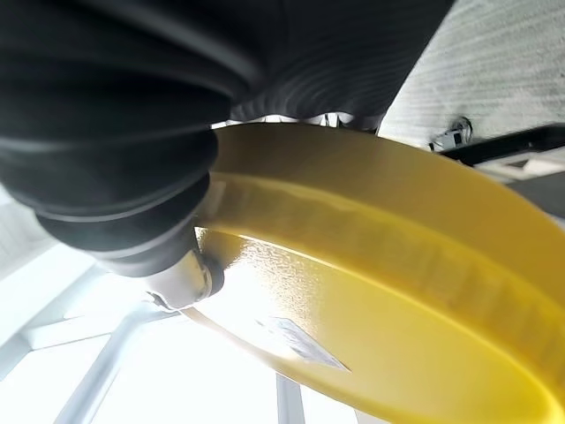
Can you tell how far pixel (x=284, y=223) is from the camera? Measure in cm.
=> approx. 7.2 cm
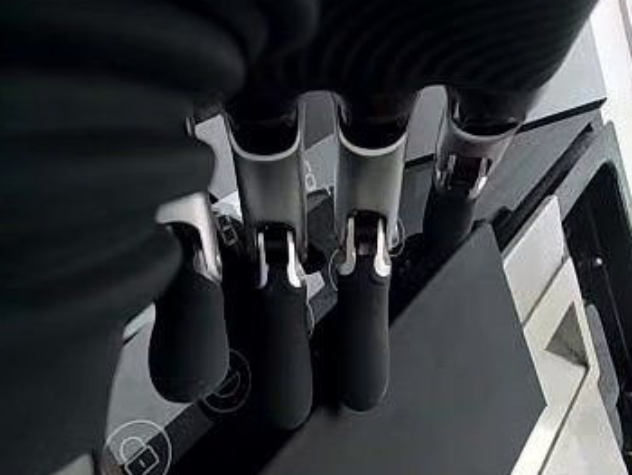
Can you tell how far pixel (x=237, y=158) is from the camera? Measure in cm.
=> approx. 11.4 cm
